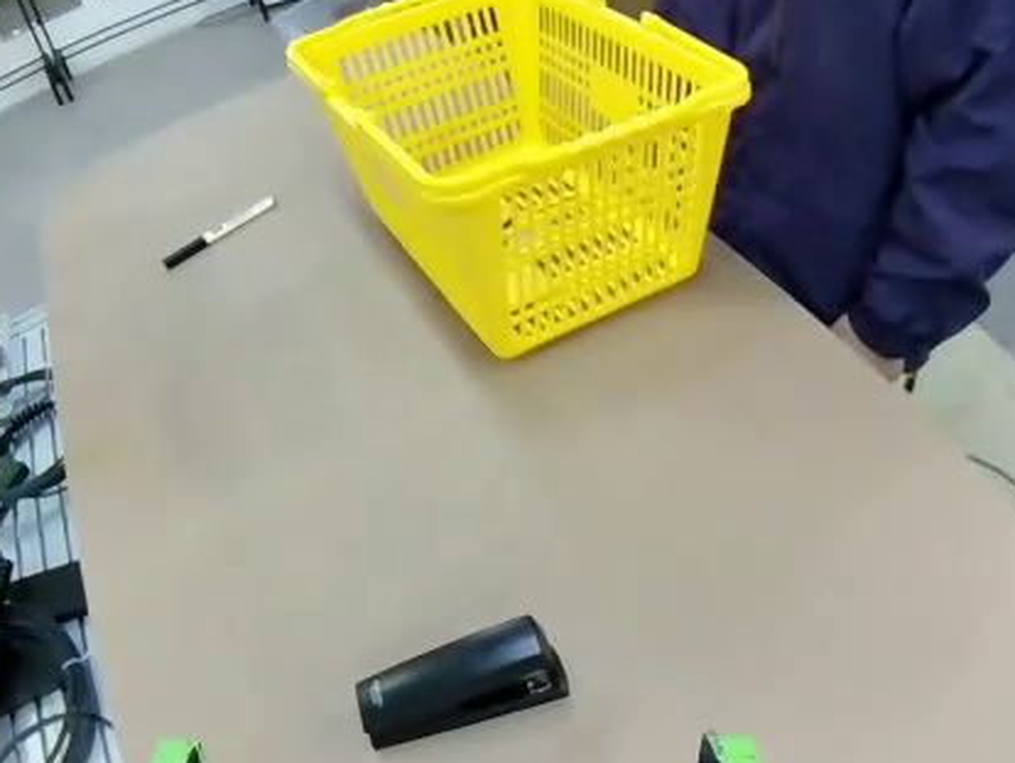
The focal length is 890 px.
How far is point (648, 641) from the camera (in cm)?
51.5
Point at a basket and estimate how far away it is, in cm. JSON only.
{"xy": [516, 116], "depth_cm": 85.3}
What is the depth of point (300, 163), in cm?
96.8
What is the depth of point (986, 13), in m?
0.448
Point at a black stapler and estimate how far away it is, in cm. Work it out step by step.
Pixel: (464, 688)
Edges: (360, 710), (555, 653)
Apparent size = √((555 - 360)² + (710 - 653)²) = 203 px
True size ≈ 11.3 cm
Distance = focal length × true size / apparent size = 890 × 11.3 / 203 = 49.5 cm
